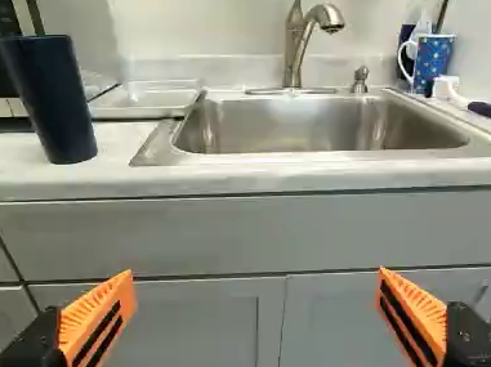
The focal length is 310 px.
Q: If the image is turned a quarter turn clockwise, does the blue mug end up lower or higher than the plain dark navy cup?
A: lower
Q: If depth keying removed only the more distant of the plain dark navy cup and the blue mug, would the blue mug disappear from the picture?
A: yes
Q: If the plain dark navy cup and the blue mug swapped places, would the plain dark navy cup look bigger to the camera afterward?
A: no
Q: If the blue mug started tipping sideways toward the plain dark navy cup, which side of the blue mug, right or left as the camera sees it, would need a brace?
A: left
